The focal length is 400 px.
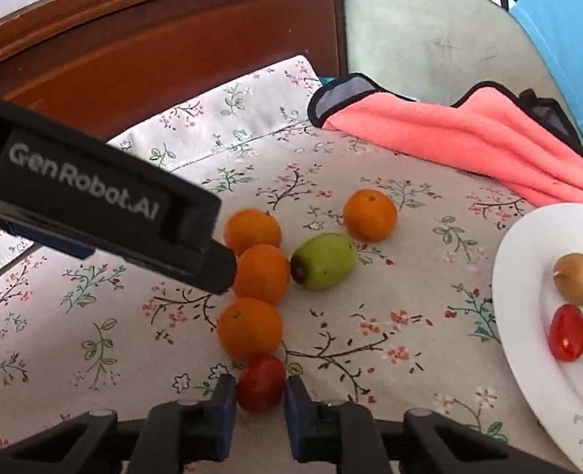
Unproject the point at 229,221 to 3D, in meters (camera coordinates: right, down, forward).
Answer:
(-0.035, -0.009, 0.227)

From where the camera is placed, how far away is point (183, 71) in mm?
352

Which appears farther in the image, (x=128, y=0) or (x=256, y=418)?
(x=128, y=0)

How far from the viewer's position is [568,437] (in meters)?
0.122

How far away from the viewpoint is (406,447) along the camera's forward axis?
8.2 centimetres

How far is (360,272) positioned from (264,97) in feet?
0.789

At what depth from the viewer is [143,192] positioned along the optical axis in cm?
8.3

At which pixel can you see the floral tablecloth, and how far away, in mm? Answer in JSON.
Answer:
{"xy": [59, 338], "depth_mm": 203}

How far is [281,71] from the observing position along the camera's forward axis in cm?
40.2

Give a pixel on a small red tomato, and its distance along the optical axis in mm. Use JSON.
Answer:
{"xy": [261, 382], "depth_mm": 136}

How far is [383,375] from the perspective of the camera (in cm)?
17.0

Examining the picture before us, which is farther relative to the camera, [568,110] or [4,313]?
[568,110]

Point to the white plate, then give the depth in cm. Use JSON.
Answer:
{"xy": [527, 252], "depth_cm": 20.5}

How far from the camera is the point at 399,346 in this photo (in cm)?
18.0

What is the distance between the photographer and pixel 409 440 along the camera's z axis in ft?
0.263

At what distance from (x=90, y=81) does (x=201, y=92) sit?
0.112 m

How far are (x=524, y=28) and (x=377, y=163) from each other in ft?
0.660

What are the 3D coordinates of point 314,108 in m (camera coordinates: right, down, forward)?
(0.025, -0.129, 0.389)

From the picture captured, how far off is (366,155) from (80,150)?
0.901 feet

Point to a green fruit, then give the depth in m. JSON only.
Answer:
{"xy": [324, 261], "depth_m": 0.200}

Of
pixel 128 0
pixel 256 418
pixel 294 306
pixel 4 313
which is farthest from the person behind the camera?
pixel 128 0
